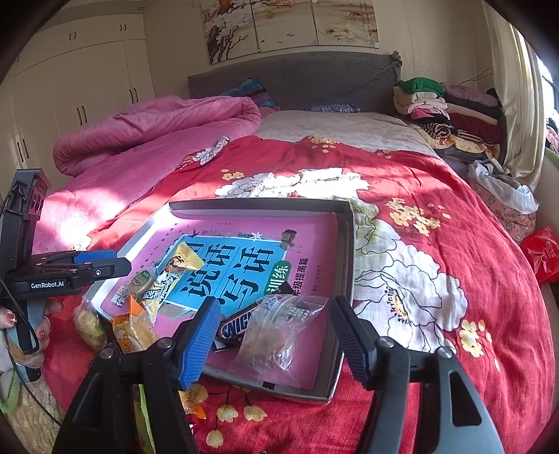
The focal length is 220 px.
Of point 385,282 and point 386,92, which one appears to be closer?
point 385,282

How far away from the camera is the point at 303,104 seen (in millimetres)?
1626

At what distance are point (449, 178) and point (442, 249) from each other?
0.276 meters

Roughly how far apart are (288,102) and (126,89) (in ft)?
6.516

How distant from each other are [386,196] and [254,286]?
0.270 meters

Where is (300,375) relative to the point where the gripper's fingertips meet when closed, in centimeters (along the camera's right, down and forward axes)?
(1.7, 6.1, 0.9)

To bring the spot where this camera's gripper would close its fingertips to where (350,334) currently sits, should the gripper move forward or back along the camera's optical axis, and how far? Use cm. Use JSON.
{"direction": "back", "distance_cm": 4.9}

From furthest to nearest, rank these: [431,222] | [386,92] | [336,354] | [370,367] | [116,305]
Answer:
[386,92]
[431,222]
[116,305]
[336,354]
[370,367]

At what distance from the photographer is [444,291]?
166 millimetres

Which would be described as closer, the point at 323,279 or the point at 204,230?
the point at 323,279

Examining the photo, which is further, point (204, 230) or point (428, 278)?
point (204, 230)

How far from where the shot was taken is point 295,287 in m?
0.206

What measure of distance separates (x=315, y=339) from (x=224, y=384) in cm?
8.5

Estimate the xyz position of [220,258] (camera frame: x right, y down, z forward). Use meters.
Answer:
(-0.068, 0.018, 0.252)

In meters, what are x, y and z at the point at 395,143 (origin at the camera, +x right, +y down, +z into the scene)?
(0.440, -0.378, 0.645)

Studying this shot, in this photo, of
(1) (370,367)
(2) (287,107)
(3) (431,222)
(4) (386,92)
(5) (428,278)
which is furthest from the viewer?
(2) (287,107)

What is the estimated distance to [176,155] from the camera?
54.8 centimetres

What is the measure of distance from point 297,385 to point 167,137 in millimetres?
822

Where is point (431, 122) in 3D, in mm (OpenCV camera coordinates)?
(1021, -808, 974)

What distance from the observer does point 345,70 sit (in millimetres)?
1330

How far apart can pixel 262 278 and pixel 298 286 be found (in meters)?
0.040

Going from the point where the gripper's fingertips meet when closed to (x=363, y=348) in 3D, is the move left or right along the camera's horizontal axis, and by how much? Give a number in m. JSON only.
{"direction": "right", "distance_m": 0.031}

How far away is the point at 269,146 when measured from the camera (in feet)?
1.954

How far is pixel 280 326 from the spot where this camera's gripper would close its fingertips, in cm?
1.7

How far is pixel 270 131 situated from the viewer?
2.930 feet

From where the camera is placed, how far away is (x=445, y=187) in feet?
1.092

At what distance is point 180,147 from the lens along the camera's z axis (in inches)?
22.71
